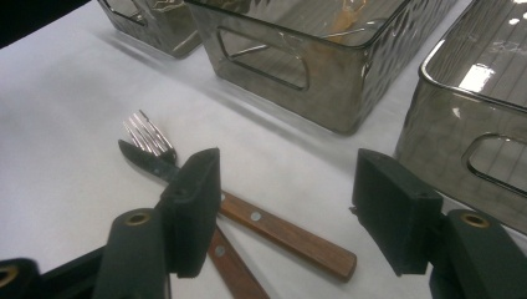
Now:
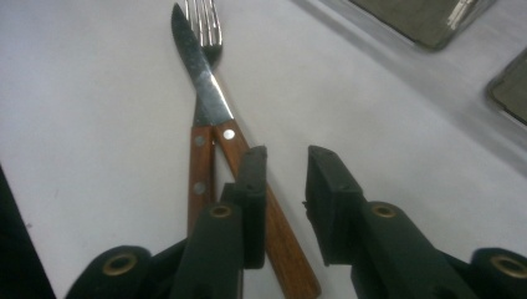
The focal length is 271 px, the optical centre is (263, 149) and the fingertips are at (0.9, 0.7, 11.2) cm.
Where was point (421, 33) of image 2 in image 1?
[336, 122]
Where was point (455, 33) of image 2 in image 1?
[359, 119]
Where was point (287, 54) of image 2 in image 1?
[231, 152]
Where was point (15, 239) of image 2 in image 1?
out of view
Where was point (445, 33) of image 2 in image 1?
[353, 120]
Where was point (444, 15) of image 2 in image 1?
[351, 108]
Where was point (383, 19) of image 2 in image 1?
[305, 116]
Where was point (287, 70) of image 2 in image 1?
[232, 166]
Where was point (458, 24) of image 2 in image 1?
[359, 113]
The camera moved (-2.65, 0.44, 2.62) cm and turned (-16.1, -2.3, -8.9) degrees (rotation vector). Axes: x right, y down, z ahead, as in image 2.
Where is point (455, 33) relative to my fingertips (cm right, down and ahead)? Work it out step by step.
Match in image 1: (359, 119)
Lens distortion: small
Corrected for the turn = (359, 119) rotated by (16.1, 2.3, 8.9) degrees = (388, 54)
Shift in x = 388 - 455 = -67 px
Pixels from centre = 388 - 263 = 125 px
Depth = (focal length * move right - pixels from centre * move ahead) / shift = (271 * (-2.65) - 125 * 2.62) / (-67) = (-718.15 - 327.5) / (-67) = -1045.65 / (-67) = 15.6 cm
Right of the camera ≈ 11.2 cm
Down from the camera ≈ -6.8 cm
Offset = (right, down, depth) - fingertips = (11.2, -6.8, 15.6) - (0.9, 0.7, 11.2) = (10.3, -7.5, 4.4) cm
Would the fingertips close on that exact spot? no
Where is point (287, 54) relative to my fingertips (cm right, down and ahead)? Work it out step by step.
Match in image 1: (231, 152)
Lens distortion: small
Corrected for the turn = (231, 152) rotated by (16.1, 2.3, 8.9) degrees = (247, 70)
Shift in x = 247 - 287 = -40 px
Pixels from centre = 247 - 263 = -16 px
Depth = (focal length * move right - pixels from centre * move ahead) / shift = (271 * (-2.65) - (-16) * 2.62) / (-40) = (-718.15 - (-41.92)) / (-40) = -676.23 / (-40) = 16.9 cm
Right of the camera = (x - centre x) * depth / focal length = (287 - 263) * 16.9 / 271 = 1.5 cm
Down from the camera = (y - centre y) * depth / focal length = (54 - 149) * 16.9 / 271 = -5.9 cm
Offset = (right, down, depth) - fingertips = (1.5, -5.9, 16.9) - (0.9, 0.7, 11.2) = (0.6, -6.6, 5.7) cm
Would the fingertips close on that exact spot? no
